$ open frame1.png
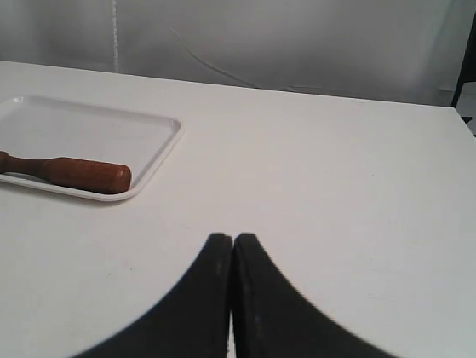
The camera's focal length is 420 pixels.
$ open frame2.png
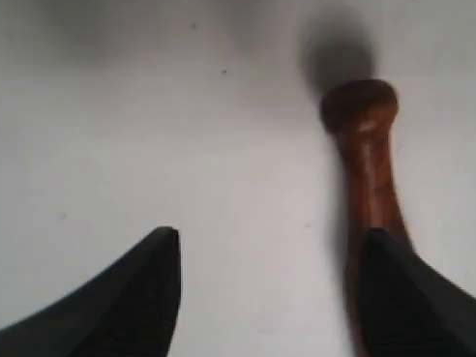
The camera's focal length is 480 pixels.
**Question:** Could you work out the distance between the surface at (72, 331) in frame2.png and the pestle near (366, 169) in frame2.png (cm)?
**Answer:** Roughly 10.9 cm

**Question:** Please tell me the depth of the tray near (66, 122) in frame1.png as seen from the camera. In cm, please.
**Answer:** Roughly 56.5 cm

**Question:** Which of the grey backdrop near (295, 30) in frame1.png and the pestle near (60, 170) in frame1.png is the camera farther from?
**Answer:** The grey backdrop

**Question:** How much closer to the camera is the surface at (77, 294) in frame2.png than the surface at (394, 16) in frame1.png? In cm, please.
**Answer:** 62.8 cm

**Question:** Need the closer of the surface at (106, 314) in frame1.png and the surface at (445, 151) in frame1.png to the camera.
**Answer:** The surface at (106, 314) in frame1.png

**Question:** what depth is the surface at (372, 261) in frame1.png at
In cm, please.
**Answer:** Roughly 39.1 cm

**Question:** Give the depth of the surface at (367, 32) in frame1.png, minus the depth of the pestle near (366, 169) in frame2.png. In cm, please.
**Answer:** 57.7 cm

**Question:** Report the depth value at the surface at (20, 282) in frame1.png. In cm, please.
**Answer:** Roughly 33.5 cm

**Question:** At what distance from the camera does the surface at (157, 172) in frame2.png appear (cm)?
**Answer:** Roughly 17.3 cm

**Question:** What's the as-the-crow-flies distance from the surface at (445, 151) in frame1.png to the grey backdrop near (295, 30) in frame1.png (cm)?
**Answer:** Roughly 32.8 cm

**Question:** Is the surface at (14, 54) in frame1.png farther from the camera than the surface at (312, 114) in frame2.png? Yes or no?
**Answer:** Yes

